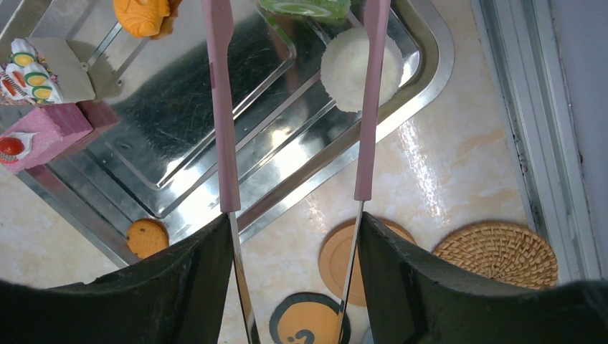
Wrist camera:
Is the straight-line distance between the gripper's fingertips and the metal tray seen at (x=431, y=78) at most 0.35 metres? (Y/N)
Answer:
Y
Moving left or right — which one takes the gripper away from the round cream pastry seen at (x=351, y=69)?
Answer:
left
